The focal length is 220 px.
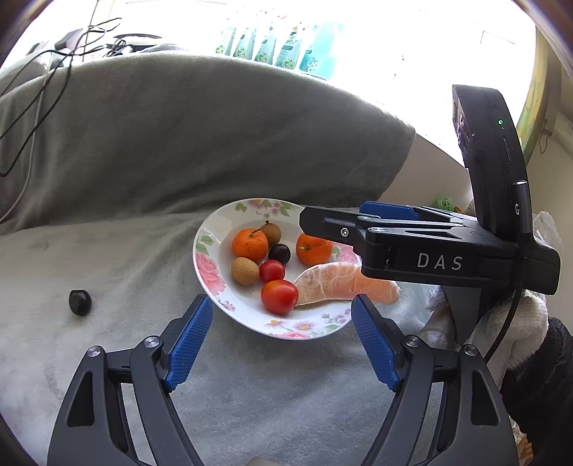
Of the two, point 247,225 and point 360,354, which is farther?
point 247,225

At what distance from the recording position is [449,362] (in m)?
0.055

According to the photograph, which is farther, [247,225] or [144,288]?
[247,225]

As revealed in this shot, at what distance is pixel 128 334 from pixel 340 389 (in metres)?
0.188

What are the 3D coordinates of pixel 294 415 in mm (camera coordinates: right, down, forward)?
(10, 139, 132)

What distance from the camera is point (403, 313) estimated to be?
9.19 inches

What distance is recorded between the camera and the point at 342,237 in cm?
11.6

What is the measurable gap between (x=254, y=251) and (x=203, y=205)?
0.416 ft

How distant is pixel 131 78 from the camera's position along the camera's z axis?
0.467ft

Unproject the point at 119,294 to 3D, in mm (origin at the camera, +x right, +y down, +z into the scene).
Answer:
(-151, 52, 159)

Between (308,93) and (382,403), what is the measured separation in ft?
1.175

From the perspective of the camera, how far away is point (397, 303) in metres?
0.246

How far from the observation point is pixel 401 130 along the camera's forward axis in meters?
0.332

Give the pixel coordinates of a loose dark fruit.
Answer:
(80,302)

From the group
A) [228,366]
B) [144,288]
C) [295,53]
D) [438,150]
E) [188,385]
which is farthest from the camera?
[295,53]

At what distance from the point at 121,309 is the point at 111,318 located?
0.014m

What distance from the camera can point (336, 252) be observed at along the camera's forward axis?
258mm

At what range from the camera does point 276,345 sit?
177 mm

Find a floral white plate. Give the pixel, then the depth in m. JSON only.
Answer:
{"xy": [211, 251], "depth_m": 0.206}
